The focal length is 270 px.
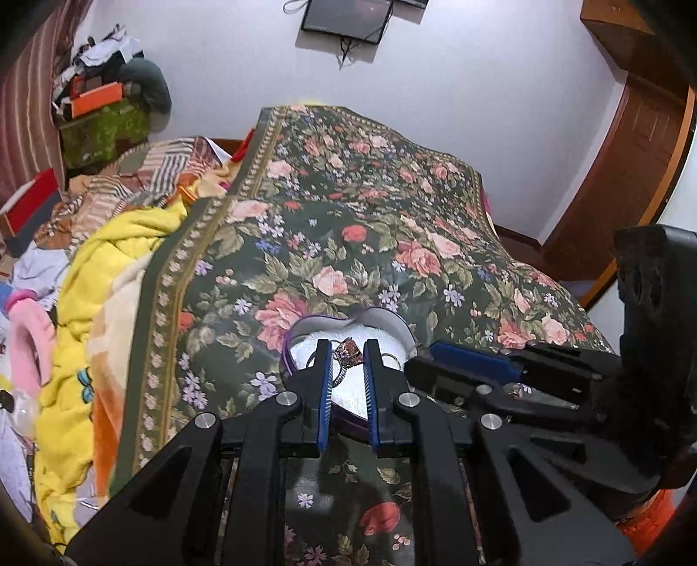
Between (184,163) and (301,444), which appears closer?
(301,444)

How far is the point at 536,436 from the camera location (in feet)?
0.230

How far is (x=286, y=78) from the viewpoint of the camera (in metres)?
1.072

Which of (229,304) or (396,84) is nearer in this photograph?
(229,304)

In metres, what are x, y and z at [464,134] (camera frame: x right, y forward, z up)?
(0.704, 1.359, 0.899)

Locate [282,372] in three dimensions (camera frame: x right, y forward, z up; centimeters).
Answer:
(-4.6, 17.3, -6.4)

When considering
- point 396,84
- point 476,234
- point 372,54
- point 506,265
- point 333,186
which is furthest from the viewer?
point 396,84

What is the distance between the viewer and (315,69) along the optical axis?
1.053 metres

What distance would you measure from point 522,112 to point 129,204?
2.031 metres

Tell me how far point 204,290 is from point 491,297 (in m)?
0.312

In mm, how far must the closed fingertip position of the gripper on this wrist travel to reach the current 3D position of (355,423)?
56

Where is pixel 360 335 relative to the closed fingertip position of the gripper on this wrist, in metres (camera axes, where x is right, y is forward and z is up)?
(0.008, 0.070, -0.007)

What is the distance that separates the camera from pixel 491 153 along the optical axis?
4.751ft

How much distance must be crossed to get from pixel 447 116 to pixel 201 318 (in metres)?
1.626

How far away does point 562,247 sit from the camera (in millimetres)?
1638

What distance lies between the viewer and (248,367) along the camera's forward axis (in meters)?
0.176

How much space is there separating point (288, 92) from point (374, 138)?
2.657 ft

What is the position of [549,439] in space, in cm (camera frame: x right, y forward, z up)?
(7.6, 6.7, -6.1)

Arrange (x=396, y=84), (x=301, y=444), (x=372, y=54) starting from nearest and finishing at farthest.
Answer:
1. (x=301, y=444)
2. (x=372, y=54)
3. (x=396, y=84)

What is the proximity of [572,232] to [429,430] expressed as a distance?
2.292 metres

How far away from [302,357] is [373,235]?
0.550 ft

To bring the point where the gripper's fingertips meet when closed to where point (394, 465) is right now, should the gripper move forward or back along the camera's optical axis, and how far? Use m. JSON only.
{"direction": "forward", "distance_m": 0.022}

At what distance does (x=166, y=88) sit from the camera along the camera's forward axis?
0.885m

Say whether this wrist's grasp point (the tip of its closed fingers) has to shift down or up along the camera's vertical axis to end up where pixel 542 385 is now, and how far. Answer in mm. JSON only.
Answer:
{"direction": "down", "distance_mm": 26}

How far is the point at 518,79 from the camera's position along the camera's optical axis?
3.416 ft

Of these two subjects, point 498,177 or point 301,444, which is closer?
point 301,444

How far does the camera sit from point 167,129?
112.8 centimetres
